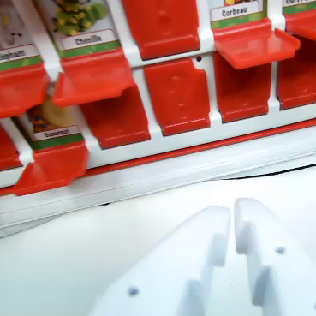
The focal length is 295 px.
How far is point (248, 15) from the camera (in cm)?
13.0
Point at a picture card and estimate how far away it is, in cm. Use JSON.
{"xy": [54, 122], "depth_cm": 14.4}
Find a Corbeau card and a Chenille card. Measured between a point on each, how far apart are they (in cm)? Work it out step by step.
Corbeau card: pixel (236, 6), depth: about 12.7 cm
Chenille card: pixel (79, 15), depth: about 11.5 cm
Gap across the image: about 6.3 cm
Depth gap = 12.7 - 11.5 = 1.2 cm
Total distance = sqrt(gap across the image^2 + depth gap^2) = sqrt(6.3^2 + 1.2^2) = 6.4 cm
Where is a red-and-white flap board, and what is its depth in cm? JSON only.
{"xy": [207, 145], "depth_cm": 16.7}
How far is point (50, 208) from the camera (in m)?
0.168
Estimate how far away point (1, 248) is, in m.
0.176
